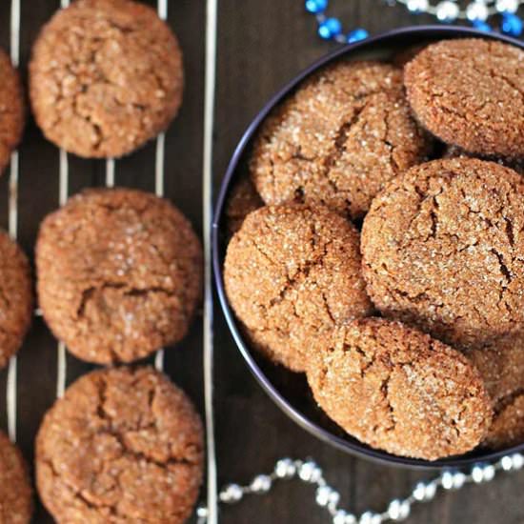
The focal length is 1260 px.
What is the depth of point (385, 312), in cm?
43.4
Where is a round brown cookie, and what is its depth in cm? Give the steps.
Pixel: (400, 391)
Edges: (316, 354), (486, 427)
Apparent size = sqrt((486 - 316)**2 + (427 - 354)**2) = 185 px
Physical size ~ 6.3 cm
Distance = focal length * physical size / apparent size = 1260 * 6.3 / 185 = 42.9 cm
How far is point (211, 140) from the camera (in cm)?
53.2
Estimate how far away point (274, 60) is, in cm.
53.3
